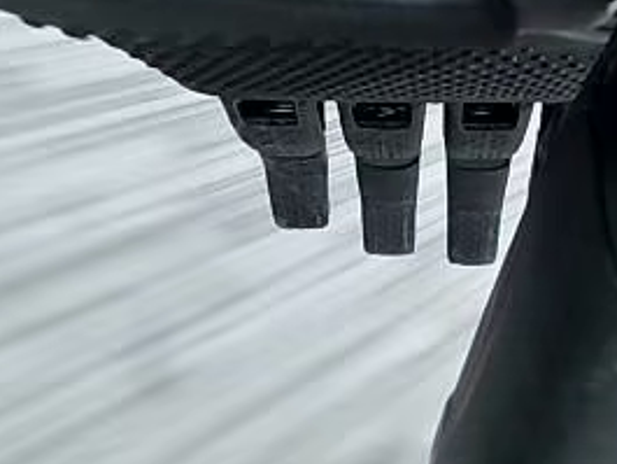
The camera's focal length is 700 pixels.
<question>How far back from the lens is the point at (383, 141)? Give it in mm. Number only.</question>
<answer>145</answer>
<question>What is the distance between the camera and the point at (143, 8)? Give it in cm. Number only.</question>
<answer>6.8</answer>
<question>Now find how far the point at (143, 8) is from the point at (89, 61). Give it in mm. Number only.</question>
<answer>677</answer>
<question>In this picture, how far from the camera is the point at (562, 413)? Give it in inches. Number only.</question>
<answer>2.4</answer>
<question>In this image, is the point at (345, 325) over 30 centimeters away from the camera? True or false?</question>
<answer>true</answer>
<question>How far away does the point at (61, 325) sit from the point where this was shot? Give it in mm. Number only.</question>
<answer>664</answer>
